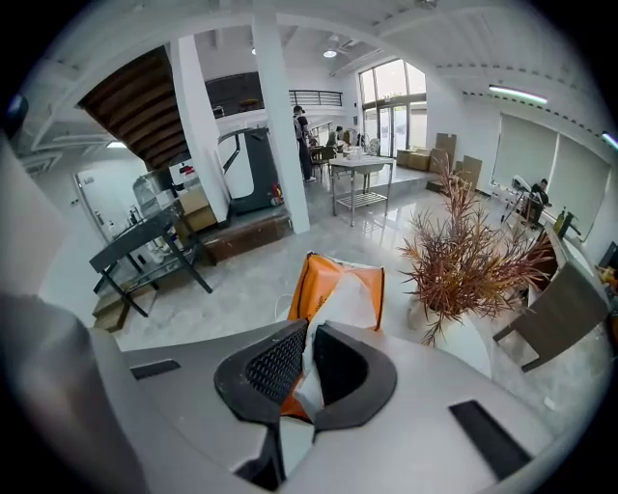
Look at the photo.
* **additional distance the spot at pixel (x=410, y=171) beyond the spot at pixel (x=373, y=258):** 1.77 meters.
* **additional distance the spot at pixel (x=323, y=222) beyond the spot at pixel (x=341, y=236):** 0.29 meters.
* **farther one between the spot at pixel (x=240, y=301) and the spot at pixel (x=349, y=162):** The spot at pixel (x=349, y=162).
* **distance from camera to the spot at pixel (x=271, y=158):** 1.62 meters.
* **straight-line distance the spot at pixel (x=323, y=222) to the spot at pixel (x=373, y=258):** 0.88 meters.
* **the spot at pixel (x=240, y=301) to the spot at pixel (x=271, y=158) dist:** 1.66 meters.
